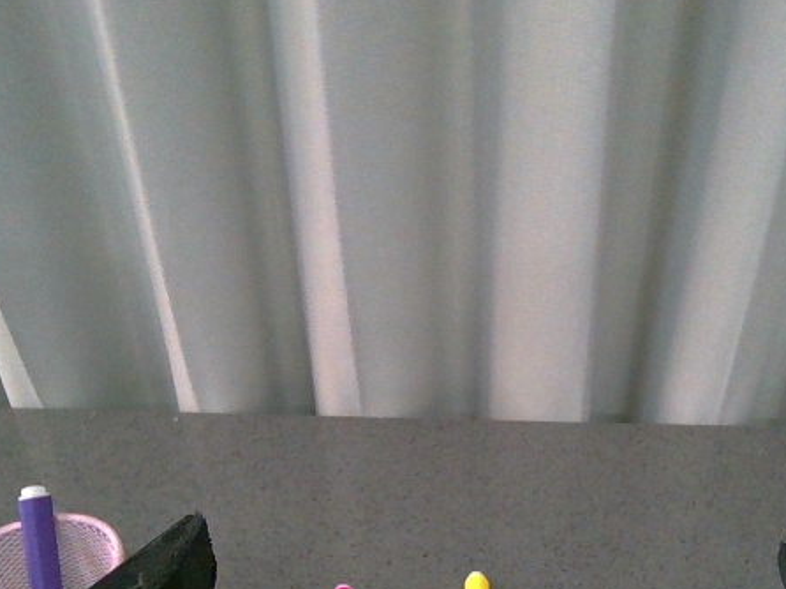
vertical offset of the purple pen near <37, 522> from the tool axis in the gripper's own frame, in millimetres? down 159
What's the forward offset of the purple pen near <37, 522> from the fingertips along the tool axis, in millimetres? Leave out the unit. 182
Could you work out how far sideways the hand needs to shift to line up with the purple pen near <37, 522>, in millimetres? left 200
